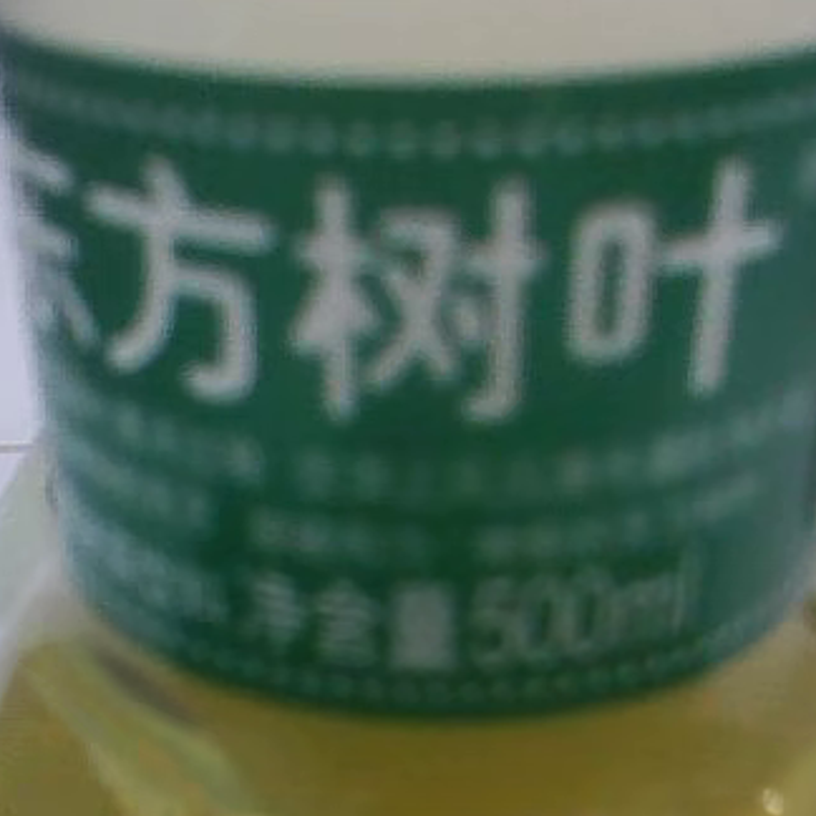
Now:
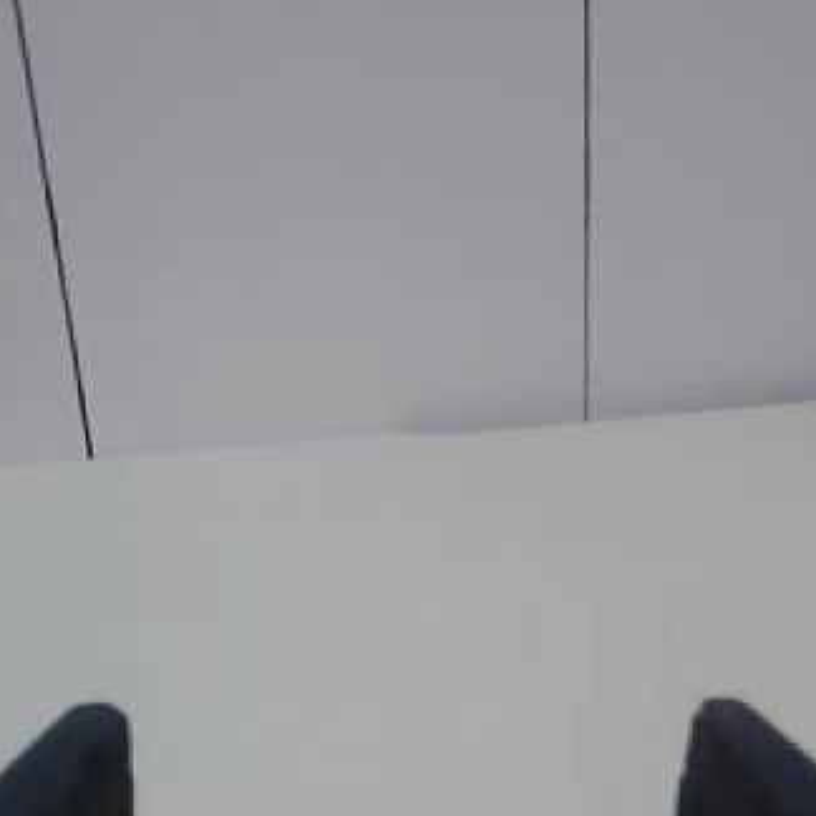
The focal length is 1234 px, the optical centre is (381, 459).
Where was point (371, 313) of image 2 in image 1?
out of view
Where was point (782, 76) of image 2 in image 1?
out of view
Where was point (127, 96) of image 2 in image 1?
out of view
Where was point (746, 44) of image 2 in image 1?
out of view
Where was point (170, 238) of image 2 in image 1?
out of view
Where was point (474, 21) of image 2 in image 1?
out of view
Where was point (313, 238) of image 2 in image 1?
out of view
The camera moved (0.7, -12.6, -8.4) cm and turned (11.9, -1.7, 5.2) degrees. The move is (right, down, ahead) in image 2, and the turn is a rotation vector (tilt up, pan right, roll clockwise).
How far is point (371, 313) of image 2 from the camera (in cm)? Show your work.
In image 1: out of view, so can't triangulate
Estimated depth ≈ 92.4 cm
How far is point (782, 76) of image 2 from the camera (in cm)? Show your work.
In image 1: out of view, so can't triangulate
Estimated depth ≈ 90.0 cm
